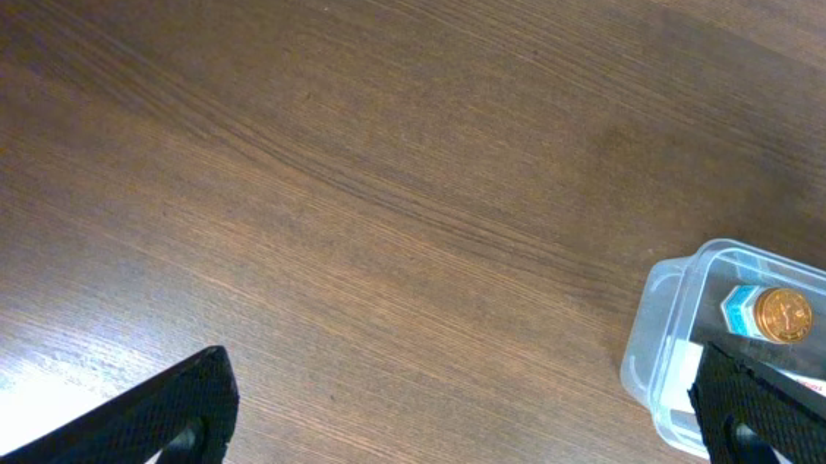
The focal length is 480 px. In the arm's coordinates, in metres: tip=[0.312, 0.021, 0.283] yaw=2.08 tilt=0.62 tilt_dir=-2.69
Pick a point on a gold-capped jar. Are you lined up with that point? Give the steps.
Gold-capped jar: pixel (785, 313)
Where the gripper would land, going straight down: (452, 301)
Error right in the image ~ 0.240 m
Error up in the image ~ -0.006 m
Image right, in the arm's axes = (cos(yaw), sin(yaw)) = (cos(2.08), sin(2.08)) = (-0.487, 0.873)
Image up, in the arm's axes = (-sin(yaw), cos(yaw)) = (-0.873, -0.487)
Move = error right * image right + error up * image up = 0.240 * (-0.487, 0.873) + (-0.006) * (-0.873, -0.487) = (-0.112, 0.212) m
Goal = tip + move = (0.312, 0.021) + (-0.112, 0.212) = (0.200, 0.233) m
Distance to move = sqrt((-0.112)**2 + 0.212**2) = 0.240 m
Lined up (within 0.02 m)? 0.240 >= 0.02, so no
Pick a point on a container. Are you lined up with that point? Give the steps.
Container: pixel (667, 332)
Where the gripper would land, going straight down: (452, 301)
Error right in the image ~ 0.136 m
Error up in the image ~ -0.015 m
Image right, in the arm's axes = (cos(yaw), sin(yaw)) = (cos(2.08), sin(2.08)) = (-0.487, 0.873)
Image up, in the arm's axes = (-sin(yaw), cos(yaw)) = (-0.873, -0.487)
Move = error right * image right + error up * image up = 0.136 * (-0.487, 0.873) + (-0.015) * (-0.873, -0.487) = (-0.053, 0.126) m
Goal = tip + move = (0.312, 0.021) + (-0.053, 0.126) = (0.259, 0.147) m
Distance to move = sqrt((-0.053)**2 + 0.126**2) = 0.137 m
Lined up (within 0.02 m)? 0.137 >= 0.02, so no
